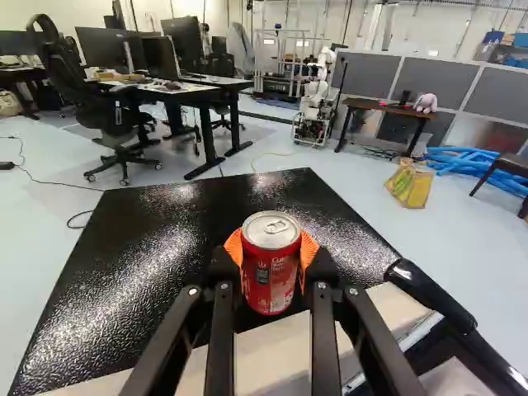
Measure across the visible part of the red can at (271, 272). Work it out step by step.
True span ≈ 11.1 cm
Opposite edges: (271, 211), (271, 314)
Span in pixels = 314 - 211 = 103 px
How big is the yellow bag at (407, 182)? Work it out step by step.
True span ≈ 37.2 cm
Opposite edges: (393, 175), (427, 194)
Span in pixels = √((427 - 393)² + (194 - 175)²) = 39 px
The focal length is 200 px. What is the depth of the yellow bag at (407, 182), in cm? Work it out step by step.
Depth = focal length · true span / span in pixels = 200 · 37.2 / 39 = 190.8 cm
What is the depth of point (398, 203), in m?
1.89
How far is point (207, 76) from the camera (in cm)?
227.0
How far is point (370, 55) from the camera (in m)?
2.60
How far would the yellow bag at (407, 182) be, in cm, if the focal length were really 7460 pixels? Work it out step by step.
Depth = focal length · true span / span in pixels = 7460 · 37.2 / 39 = 7115.7 cm
